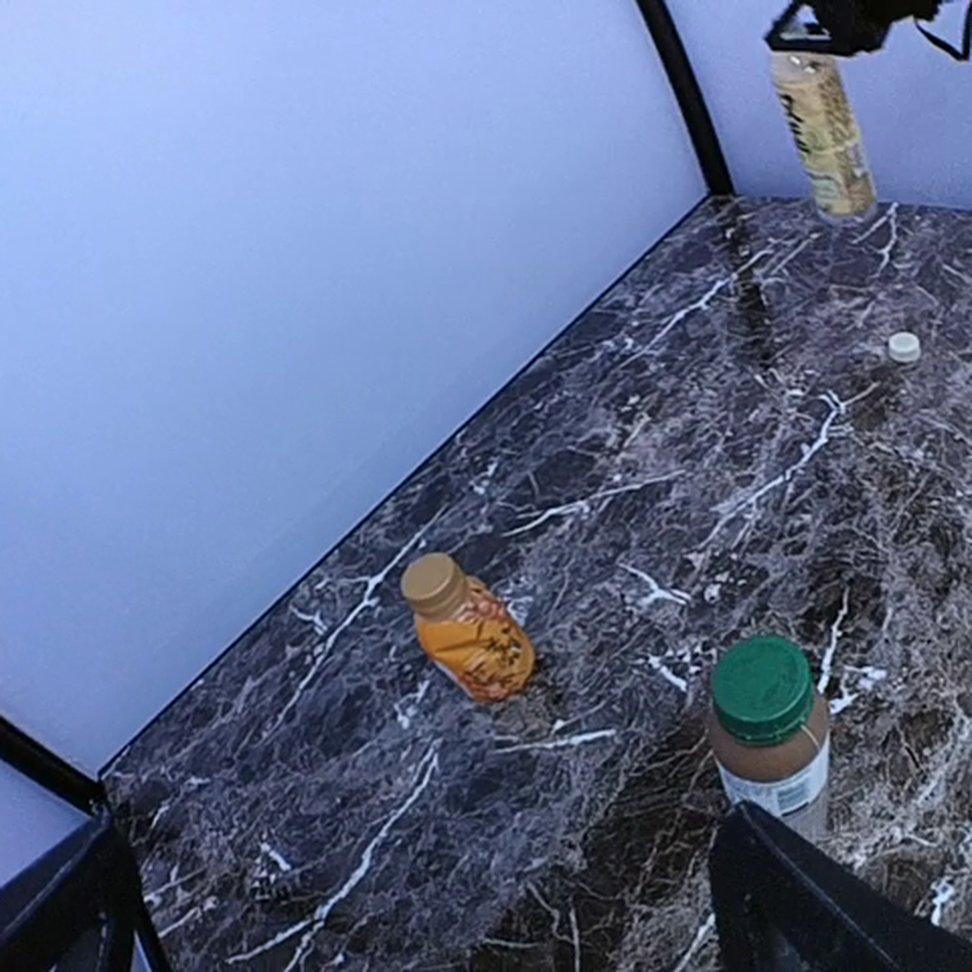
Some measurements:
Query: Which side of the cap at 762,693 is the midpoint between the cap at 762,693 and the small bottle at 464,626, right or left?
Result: left
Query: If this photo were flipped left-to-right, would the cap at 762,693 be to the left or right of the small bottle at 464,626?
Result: left
